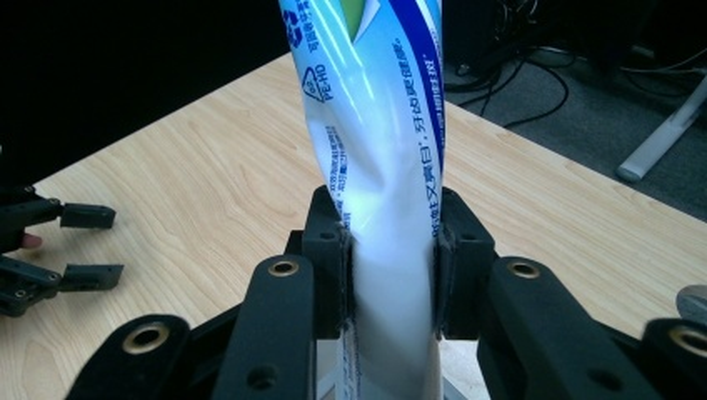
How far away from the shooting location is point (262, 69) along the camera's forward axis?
0.517 meters

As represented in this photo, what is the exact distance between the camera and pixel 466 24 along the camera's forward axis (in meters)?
1.344

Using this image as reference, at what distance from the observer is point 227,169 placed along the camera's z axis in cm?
39.0

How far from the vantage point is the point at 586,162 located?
1212 millimetres

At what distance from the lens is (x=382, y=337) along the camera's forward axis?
0.083 m

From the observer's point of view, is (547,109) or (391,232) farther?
(547,109)

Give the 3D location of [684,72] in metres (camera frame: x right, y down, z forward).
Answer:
(1.282, -0.492, 1.394)

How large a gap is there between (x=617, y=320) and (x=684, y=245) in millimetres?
99

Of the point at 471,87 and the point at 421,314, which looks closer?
the point at 421,314

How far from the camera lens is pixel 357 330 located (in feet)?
0.278

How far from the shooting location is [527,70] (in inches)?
61.87

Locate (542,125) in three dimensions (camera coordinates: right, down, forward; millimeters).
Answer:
(707, -275, 1343)

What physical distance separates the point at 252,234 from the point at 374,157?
0.275 metres

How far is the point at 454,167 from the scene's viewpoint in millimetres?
367

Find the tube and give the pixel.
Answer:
(379, 167)

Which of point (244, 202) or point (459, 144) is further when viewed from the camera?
point (459, 144)

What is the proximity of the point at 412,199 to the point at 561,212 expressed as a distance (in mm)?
297

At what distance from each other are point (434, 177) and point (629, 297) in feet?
0.911
